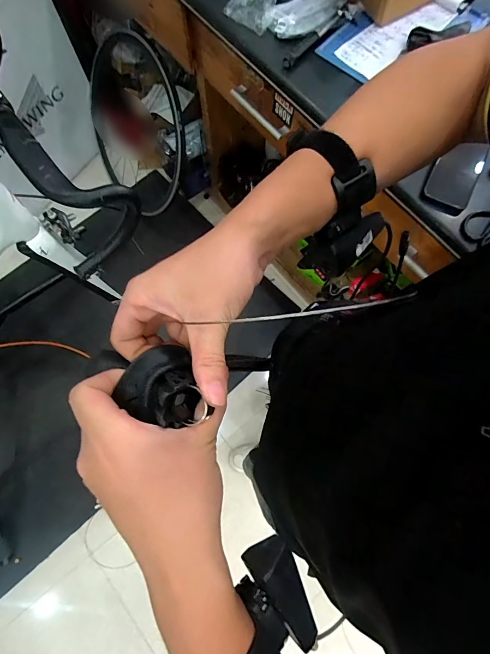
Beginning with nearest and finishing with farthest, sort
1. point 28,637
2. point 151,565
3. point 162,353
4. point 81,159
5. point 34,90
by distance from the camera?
point 151,565 < point 162,353 < point 28,637 < point 34,90 < point 81,159

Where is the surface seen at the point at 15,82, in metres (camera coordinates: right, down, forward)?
(-0.830, -0.883, 1.269)

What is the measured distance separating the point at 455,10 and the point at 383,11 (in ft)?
0.503

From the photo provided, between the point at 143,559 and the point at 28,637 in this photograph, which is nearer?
the point at 143,559

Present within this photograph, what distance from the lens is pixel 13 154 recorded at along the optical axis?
458 millimetres

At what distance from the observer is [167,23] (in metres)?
0.926

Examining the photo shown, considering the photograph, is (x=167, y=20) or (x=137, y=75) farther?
(x=137, y=75)

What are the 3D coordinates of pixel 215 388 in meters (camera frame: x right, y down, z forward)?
(-0.019, 0.040, 0.225)

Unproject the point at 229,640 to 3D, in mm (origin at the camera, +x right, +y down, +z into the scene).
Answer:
(-9, 174, 195)

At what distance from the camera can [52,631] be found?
3.914ft

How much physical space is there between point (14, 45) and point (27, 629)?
1.950 meters

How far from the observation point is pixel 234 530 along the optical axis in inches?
47.61

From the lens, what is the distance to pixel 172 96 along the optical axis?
116.5cm

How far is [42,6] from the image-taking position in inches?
46.42

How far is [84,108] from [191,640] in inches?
73.81

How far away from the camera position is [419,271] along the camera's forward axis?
2.396ft

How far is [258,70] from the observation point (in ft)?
2.405

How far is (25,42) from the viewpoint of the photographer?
3.982 ft

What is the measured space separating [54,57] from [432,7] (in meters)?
1.292

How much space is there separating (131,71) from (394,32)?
1073 millimetres

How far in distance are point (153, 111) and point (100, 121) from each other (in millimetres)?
451

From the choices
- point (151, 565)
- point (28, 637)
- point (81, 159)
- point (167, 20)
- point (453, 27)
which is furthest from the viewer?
point (81, 159)

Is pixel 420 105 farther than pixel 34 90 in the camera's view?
No
